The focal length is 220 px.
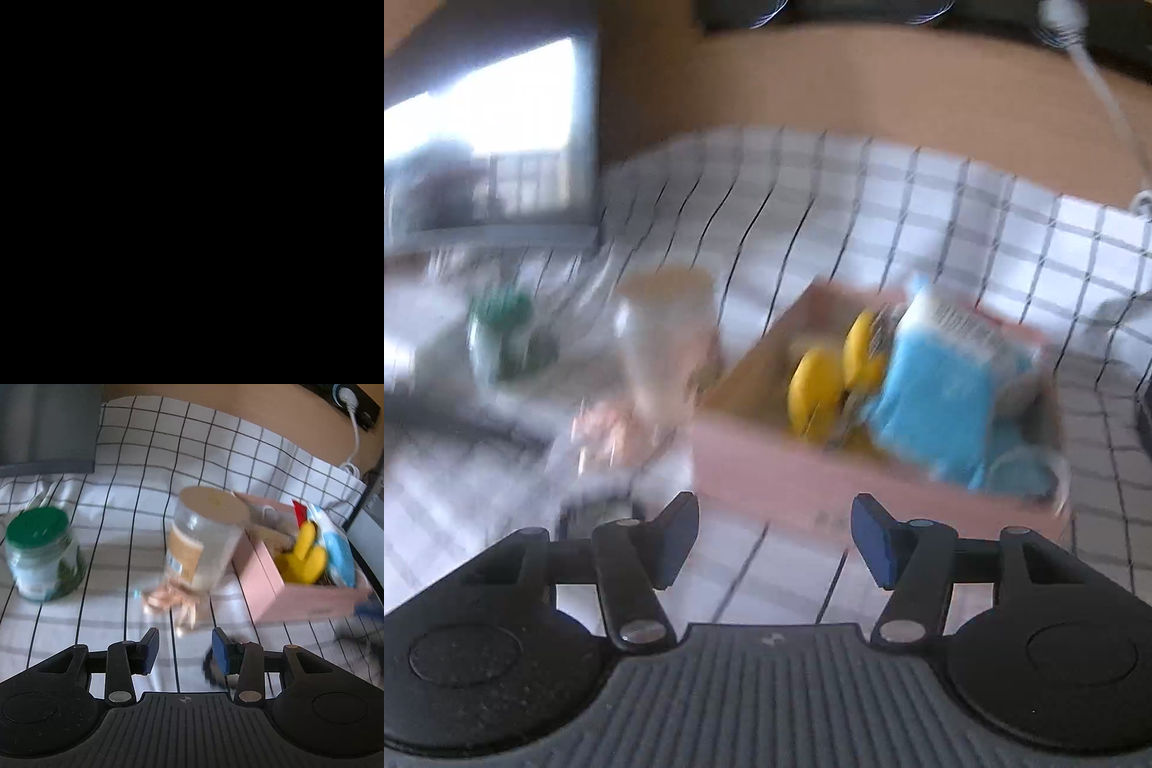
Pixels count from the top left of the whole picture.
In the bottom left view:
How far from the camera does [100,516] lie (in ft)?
0.999

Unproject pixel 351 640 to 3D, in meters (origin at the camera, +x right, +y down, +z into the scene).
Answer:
(0.235, 0.092, 0.252)

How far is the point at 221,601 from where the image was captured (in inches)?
10.05

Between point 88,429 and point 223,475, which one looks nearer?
point 88,429

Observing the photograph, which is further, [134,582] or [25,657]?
[134,582]

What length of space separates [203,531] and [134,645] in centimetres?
12.6

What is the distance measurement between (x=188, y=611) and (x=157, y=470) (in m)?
0.229

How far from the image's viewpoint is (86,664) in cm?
7.8

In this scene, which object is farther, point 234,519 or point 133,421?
point 133,421

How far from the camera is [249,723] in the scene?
0.050 m

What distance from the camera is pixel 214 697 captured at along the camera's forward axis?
63 mm

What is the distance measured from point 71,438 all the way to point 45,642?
229mm

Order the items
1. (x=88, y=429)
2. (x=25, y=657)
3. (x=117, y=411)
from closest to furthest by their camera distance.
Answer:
(x=25, y=657) < (x=88, y=429) < (x=117, y=411)

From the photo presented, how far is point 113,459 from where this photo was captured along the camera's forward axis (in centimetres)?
30.8

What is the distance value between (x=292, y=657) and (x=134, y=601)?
18.2 cm

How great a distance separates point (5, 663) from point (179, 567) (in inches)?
8.17

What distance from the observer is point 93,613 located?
207 millimetres

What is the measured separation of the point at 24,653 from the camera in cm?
15.3

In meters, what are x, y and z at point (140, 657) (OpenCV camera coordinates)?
(-0.023, 0.036, 0.093)

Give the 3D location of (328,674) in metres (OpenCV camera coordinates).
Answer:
(0.051, 0.036, 0.065)

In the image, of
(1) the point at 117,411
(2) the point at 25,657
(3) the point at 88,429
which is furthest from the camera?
(1) the point at 117,411

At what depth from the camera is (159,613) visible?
22.6cm

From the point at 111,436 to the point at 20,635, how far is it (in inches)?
12.95
